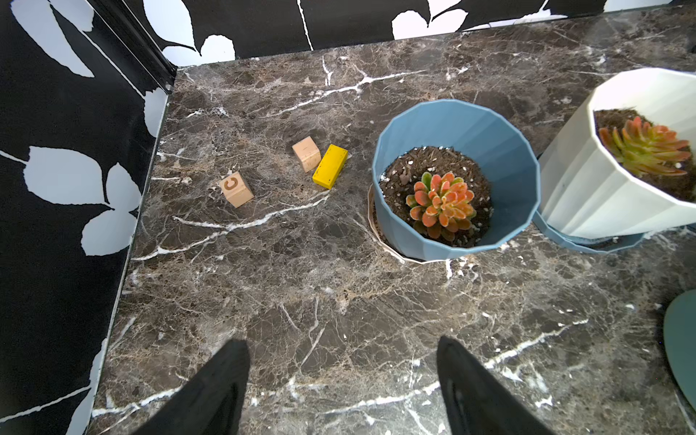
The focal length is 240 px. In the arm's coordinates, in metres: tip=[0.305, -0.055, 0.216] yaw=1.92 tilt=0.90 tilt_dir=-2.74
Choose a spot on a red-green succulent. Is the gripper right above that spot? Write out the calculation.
Red-green succulent: pixel (438, 201)
Spot straight below the gripper: (352, 336)
Error right in the picture ~ 0.084 m
Error up in the picture ~ 0.109 m
Picture right, in the arm's axes = (cos(yaw), sin(yaw)) = (cos(1.92), sin(1.92)) = (-0.342, 0.940)
Picture up, in the arm's axes = (-sin(yaw), cos(yaw)) = (-0.940, -0.342)
Move = error right * picture right + error up * picture up = 0.084 * (-0.342, 0.940) + 0.109 * (-0.940, -0.342) = (-0.131, 0.042) m
New position = tip + move = (0.305, -0.055) + (-0.131, 0.042) = (0.174, -0.013) m
Length of the move = sqrt((-0.131)**2 + 0.042**2) = 0.138 m
Lined up (within 0.02 m)? 0.138 >= 0.02, so no
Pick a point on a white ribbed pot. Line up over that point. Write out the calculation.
White ribbed pot: pixel (598, 203)
Spot straight below the gripper: (352, 336)
Error right in the picture ~ 0.232 m
Error up in the picture ~ 0.106 m
Picture right, in the arm's axes = (cos(yaw), sin(yaw)) = (cos(1.92), sin(1.92)) = (-0.342, 0.940)
Picture up, in the arm's axes = (-sin(yaw), cos(yaw)) = (-0.940, -0.342)
Move = error right * picture right + error up * picture up = 0.232 * (-0.342, 0.940) + 0.106 * (-0.940, -0.342) = (-0.179, 0.182) m
New position = tip + move = (0.305, -0.055) + (-0.179, 0.182) = (0.126, 0.127) m
Length of the move = sqrt((-0.179)**2 + 0.182**2) = 0.255 m
Lined up before moving (within 0.02 m)? 0.255 >= 0.02, so no
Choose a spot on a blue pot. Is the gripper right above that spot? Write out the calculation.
Blue pot: pixel (458, 124)
Spot straight below the gripper: (352, 336)
Error right in the picture ~ 0.113 m
Error up in the picture ~ 0.184 m
Picture right, in the arm's axes = (cos(yaw), sin(yaw)) = (cos(1.92), sin(1.92)) = (-0.342, 0.940)
Picture up, in the arm's axes = (-sin(yaw), cos(yaw)) = (-0.940, -0.342)
Move = error right * picture right + error up * picture up = 0.113 * (-0.342, 0.940) + 0.184 * (-0.940, -0.342) = (-0.212, 0.043) m
New position = tip + move = (0.305, -0.055) + (-0.212, 0.043) = (0.093, -0.012) m
Length of the move = sqrt((-0.212)**2 + 0.043**2) = 0.216 m
Lined up (within 0.02 m)? 0.216 >= 0.02, so no
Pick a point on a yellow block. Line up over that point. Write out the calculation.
Yellow block: pixel (332, 164)
Spot straight below the gripper: (352, 336)
Error right in the picture ~ -0.024 m
Error up in the picture ~ 0.208 m
Picture right, in the arm's axes = (cos(yaw), sin(yaw)) = (cos(1.92), sin(1.92)) = (-0.342, 0.940)
Picture up, in the arm's axes = (-sin(yaw), cos(yaw)) = (-0.940, -0.342)
Move = error right * picture right + error up * picture up = -0.024 * (-0.342, 0.940) + 0.208 * (-0.940, -0.342) = (-0.187, -0.094) m
New position = tip + move = (0.305, -0.055) + (-0.187, -0.094) = (0.118, -0.149) m
Length of the move = sqrt((-0.187)**2 + (-0.094)**2) = 0.209 m
Lined up before moving (within 0.02 m)? 0.209 >= 0.02, so no
